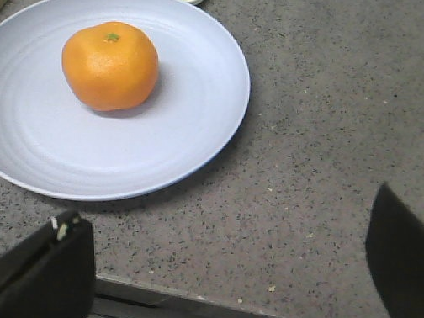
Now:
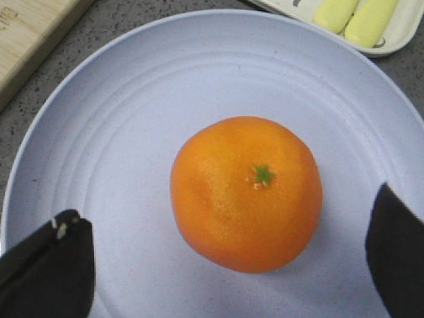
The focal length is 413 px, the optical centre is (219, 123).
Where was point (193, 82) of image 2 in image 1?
hidden
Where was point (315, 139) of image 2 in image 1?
[161, 53]
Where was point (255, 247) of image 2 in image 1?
[116, 71]
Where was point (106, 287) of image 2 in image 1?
[36, 150]
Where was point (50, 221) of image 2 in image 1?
on the gripper
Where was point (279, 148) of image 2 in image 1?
[121, 26]
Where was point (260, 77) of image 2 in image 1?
hidden
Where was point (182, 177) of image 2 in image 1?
[66, 55]
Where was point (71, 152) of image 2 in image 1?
out of view
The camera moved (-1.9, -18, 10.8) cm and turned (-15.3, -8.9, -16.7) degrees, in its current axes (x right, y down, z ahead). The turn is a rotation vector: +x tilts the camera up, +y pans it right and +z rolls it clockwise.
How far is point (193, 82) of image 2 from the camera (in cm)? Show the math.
Same point in image 1: hidden, so can't triangulate
Depth by eye ≈ 25.5 cm
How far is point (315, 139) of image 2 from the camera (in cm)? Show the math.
Same point in image 1: (161, 53)
Lens distortion: small
Without the rotation = (161, 53) rotated by (15.3, 8.9, 16.7) degrees = (264, -72)
Disparity in y = -72 - 139 = -211 px
Pixels from centre = -72 - 123 = -195 px
Depth = (focal length * move down - pixels from centre * move ahead) / disparity = (413 * (-18) - (-195) * 10.8) / (-211) = (-7434 - (-2106)) / (-211) = -5328 / (-211) = 25.3 cm
